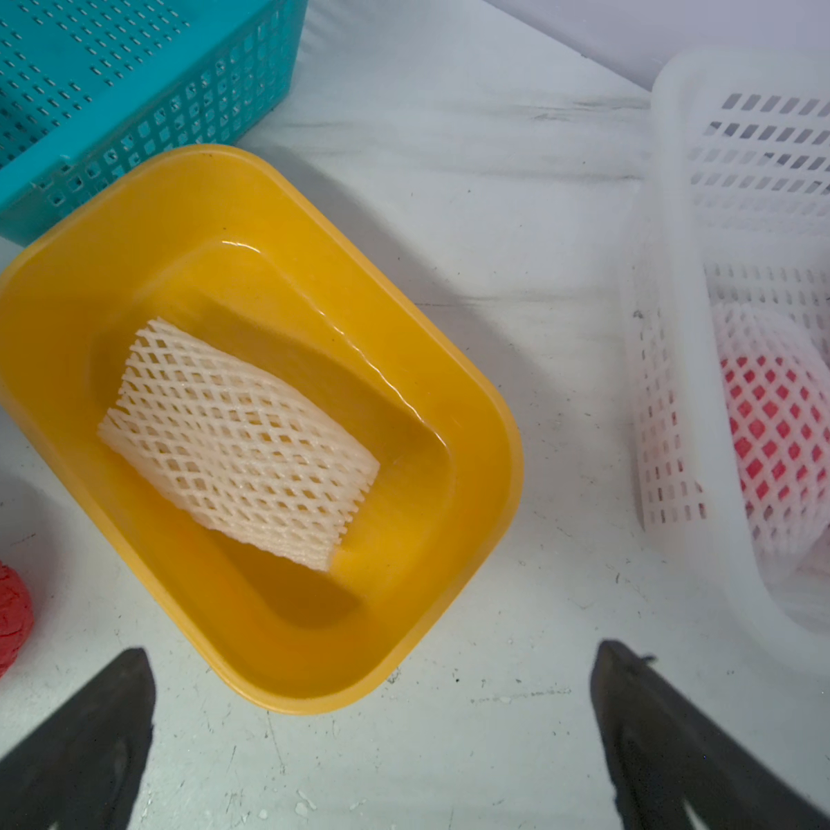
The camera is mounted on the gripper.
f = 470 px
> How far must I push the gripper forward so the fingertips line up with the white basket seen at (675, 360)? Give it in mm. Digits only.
117
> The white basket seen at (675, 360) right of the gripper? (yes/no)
yes
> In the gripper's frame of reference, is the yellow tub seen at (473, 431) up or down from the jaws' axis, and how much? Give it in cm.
down 3.0
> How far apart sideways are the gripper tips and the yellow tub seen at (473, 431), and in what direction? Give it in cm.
right 5.3
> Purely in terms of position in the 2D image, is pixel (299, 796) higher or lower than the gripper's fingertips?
lower
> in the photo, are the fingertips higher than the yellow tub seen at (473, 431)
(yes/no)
no
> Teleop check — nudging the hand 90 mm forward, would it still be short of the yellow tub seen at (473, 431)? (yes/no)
yes
